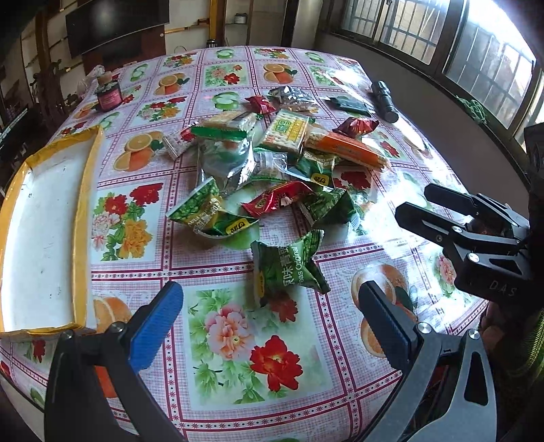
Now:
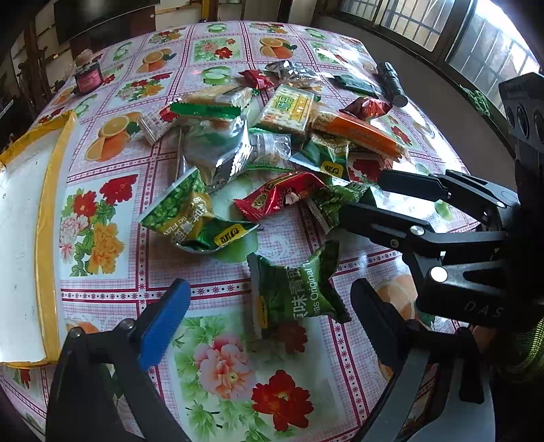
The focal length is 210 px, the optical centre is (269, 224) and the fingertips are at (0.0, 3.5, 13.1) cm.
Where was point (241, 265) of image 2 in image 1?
[245, 251]
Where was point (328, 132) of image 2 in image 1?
[318, 149]
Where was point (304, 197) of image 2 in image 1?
[295, 200]
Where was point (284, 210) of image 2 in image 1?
[280, 211]
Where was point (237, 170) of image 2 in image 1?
[244, 180]
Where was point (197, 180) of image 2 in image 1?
[213, 187]
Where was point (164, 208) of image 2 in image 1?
[187, 206]
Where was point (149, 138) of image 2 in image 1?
[171, 154]
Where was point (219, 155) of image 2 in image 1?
[230, 169]
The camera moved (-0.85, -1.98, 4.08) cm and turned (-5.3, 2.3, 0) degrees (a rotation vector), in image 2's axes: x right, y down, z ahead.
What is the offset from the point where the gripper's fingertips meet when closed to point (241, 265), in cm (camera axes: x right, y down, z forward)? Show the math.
Same point in image 1: (245, 251)
Lens distortion: small
Corrected for the turn = (245, 251) rotated by (5.3, -2.3, 0) degrees = (237, 232)
Shift in y = 232 − 265 = -33 px
Pixels from centre = 232 − 224 = 8 px
Depth = (focal length × move down − pixels from centre × move ahead) / shift = (210 × (-1.98) − 8 × 4.08) / (-33) = (-415.8 − 32.64) / (-33) = -448.44 / (-33) = 13.6 cm
Right of the camera = (x − centre x) × depth / focal length = (241 − 269) × 13.6 / 210 = -1.8 cm
Down from the camera = (y − centre y) × depth / focal length = (265 − 224) × 13.6 / 210 = 2.7 cm
From the fingertips = (right, down, depth) − fingertips = (-1.8, 2.7, 13.6) − (0.0, 3.5, 13.1) = (-1.8, -0.8, 0.5) cm
Would closing now pinch that exact spot? maybe
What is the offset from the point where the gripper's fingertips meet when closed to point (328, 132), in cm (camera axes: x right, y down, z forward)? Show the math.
Same point in image 1: (318, 149)
Lens distortion: too large to triangulate
Estimated depth ≈ 18.1 cm
Right of the camera ≈ 5.6 cm
Down from the camera ≈ -8.8 cm
From the fingertips = (right, down, depth) − fingertips = (5.6, -8.8, 18.1) − (0.0, 3.5, 13.1) = (5.6, -12.3, 5.0) cm
Would closing now pinch that exact spot? no
